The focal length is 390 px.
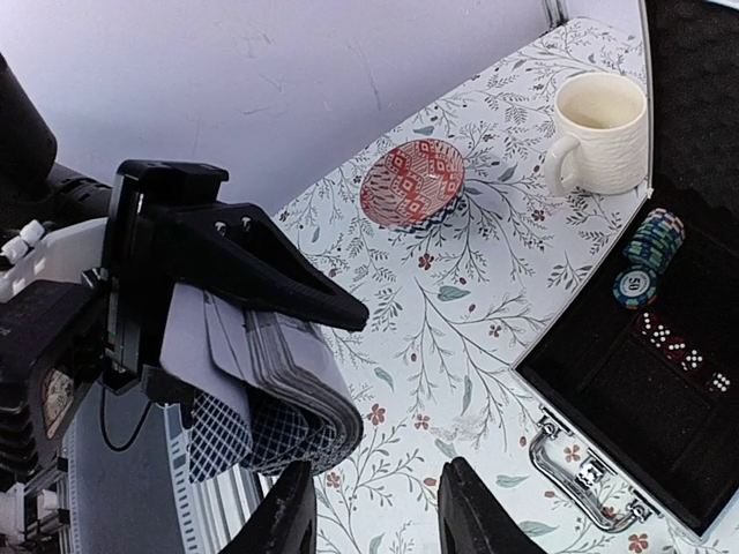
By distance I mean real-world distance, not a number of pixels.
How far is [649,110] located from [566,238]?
6.10 inches

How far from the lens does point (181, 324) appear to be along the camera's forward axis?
0.105m

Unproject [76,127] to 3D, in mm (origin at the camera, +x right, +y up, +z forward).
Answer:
(-413, 207, 418)

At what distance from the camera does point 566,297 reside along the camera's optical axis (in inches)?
12.50

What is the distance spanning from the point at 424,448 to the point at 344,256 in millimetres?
241

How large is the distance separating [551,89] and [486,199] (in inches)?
7.78

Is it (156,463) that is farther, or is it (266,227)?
(156,463)

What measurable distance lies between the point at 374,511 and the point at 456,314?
0.197 metres

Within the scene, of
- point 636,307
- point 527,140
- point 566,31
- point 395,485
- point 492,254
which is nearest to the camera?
point 636,307

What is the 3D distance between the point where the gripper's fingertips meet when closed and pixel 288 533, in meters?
0.033

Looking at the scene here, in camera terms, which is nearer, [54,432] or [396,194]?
[54,432]

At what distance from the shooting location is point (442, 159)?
416 mm

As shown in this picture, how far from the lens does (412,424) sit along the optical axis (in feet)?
1.089

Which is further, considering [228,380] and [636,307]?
[636,307]

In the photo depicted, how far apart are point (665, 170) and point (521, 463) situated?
0.877 feet

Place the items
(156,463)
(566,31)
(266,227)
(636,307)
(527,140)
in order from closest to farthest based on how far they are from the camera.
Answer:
(266,227)
(636,307)
(527,140)
(156,463)
(566,31)

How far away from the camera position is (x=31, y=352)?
62 mm

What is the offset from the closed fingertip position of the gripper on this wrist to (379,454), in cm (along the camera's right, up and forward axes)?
(0.6, -10.9, 23.8)

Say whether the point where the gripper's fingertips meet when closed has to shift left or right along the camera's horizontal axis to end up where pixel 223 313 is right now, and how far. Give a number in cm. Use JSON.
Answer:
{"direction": "left", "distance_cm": 4.9}

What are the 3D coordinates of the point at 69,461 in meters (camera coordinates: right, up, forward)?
(-0.609, -0.375, 0.571)

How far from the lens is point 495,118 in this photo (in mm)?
462

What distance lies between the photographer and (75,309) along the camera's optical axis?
0.273ft

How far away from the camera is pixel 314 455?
107 millimetres

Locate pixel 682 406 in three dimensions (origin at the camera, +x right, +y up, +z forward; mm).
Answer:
(231, -98, 218)

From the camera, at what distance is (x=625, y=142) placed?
280mm

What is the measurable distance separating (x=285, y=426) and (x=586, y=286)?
0.264m

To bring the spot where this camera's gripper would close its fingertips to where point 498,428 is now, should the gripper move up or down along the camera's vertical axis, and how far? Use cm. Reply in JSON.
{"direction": "down", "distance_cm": 7.3}
